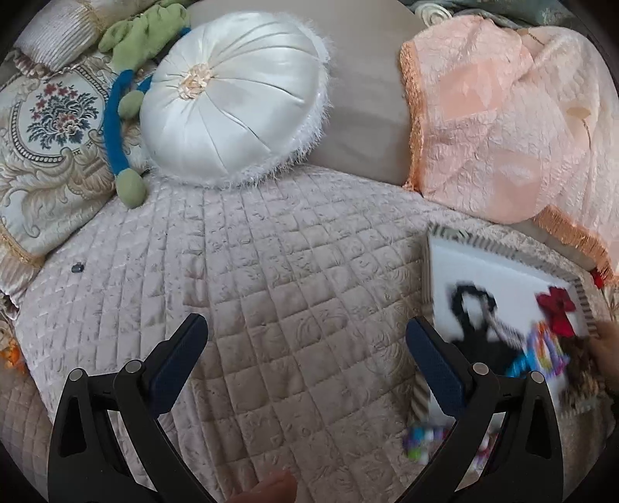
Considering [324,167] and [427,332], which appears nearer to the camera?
[427,332]

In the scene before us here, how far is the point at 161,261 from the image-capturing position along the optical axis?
9.76 inches

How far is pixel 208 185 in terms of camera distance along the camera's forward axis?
1.156 ft

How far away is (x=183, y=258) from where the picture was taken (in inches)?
9.99

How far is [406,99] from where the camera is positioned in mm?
333

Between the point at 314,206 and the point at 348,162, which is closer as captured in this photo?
the point at 314,206

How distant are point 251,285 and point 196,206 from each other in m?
0.18

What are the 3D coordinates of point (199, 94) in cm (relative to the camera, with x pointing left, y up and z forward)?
(17.3, 25.9, 29.6)

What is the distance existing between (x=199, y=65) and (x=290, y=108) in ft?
0.64

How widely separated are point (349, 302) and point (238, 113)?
29.8cm

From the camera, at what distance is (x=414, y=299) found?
0.751 feet

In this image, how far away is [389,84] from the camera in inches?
12.99

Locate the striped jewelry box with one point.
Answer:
(499, 279)

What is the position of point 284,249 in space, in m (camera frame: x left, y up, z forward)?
(0.025, 0.005, 0.275)

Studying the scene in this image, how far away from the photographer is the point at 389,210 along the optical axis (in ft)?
1.12

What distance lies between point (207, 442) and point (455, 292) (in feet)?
0.92

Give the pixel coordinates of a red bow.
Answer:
(557, 310)

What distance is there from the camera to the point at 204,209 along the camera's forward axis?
12.70 inches

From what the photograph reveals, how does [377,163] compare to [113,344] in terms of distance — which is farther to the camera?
[377,163]
